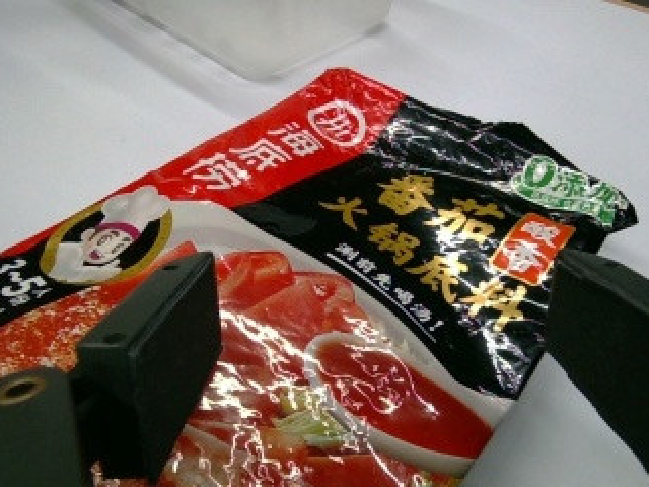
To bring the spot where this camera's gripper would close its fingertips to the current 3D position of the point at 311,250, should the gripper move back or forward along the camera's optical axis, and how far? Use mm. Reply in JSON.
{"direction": "forward", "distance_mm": 25}

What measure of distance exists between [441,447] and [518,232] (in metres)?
0.079

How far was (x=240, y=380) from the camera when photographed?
0.106m

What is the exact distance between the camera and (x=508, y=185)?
0.544 feet

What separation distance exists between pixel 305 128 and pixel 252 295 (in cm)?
9.1

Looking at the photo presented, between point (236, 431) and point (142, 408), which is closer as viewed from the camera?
point (142, 408)

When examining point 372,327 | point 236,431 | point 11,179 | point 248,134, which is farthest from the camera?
point 11,179

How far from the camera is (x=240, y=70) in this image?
261 mm

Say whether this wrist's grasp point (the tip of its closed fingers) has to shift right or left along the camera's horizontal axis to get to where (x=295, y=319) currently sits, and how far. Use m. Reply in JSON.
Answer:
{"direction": "left", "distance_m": 0.022}

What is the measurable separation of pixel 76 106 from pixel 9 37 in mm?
100

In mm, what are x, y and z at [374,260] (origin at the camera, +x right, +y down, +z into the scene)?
(16, 6, 141)

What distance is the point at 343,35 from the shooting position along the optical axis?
28.1 centimetres

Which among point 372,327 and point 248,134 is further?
point 248,134

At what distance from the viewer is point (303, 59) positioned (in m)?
0.268

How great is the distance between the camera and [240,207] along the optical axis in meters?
0.143

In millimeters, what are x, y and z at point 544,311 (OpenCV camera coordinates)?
(66, 21, 130)

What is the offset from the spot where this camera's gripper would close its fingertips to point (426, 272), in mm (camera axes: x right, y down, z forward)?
(20, 3, 32)

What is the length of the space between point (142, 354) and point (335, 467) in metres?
0.057

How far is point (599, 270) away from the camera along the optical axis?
78mm

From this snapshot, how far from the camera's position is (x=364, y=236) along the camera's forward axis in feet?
0.492

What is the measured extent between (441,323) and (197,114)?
0.178m

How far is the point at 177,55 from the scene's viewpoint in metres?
0.280

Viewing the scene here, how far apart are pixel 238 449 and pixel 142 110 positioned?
0.202 metres

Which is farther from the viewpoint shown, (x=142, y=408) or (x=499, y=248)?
(x=499, y=248)

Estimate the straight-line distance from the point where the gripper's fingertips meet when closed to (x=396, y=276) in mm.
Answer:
29

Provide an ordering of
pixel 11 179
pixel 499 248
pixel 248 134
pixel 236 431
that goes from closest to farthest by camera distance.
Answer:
pixel 236 431, pixel 499 248, pixel 248 134, pixel 11 179

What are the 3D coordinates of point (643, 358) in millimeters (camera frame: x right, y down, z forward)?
(49, 18, 65)
